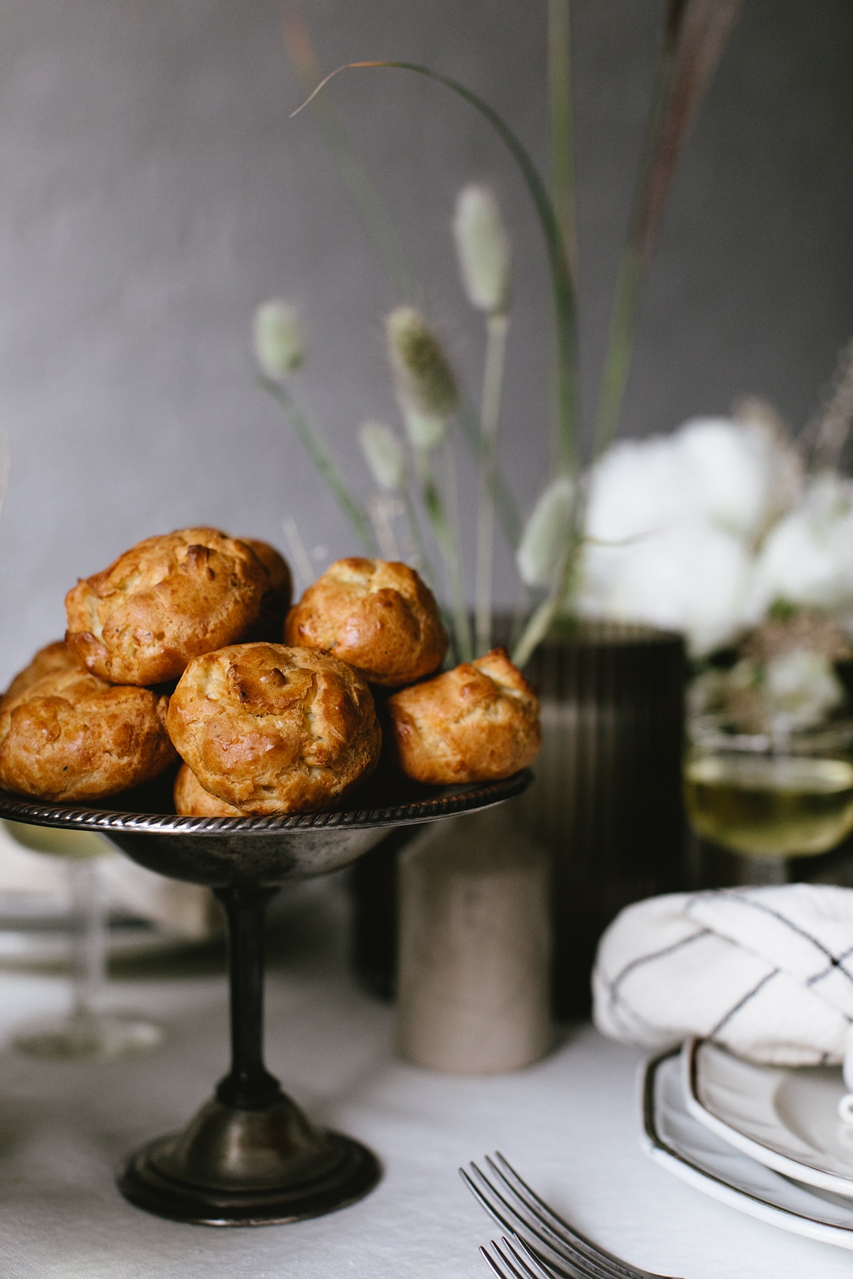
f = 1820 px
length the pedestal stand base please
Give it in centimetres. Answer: 8.3 cm
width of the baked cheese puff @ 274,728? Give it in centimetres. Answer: 6.1 cm
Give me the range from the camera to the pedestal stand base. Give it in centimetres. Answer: 58.1 cm
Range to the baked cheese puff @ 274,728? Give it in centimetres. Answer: 51.5 cm
